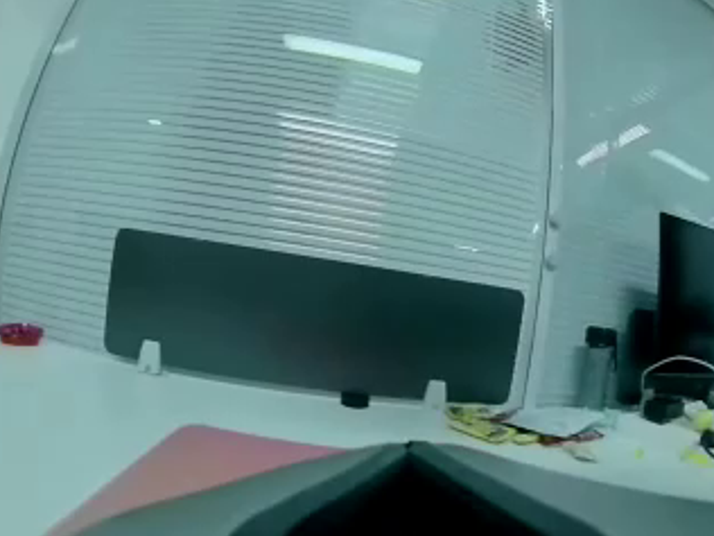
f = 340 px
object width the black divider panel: 9.2 inches
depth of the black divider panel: 23.2 inches
